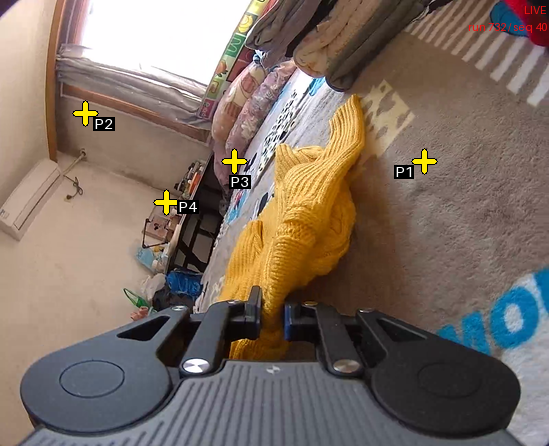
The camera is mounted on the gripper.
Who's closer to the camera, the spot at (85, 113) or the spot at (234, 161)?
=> The spot at (234, 161).
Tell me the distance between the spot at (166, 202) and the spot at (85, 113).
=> 1.23 m.
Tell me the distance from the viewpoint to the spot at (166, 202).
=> 2.32 m.
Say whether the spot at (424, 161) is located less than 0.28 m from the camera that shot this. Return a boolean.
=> True
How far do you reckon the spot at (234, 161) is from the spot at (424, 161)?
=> 1.37 m.
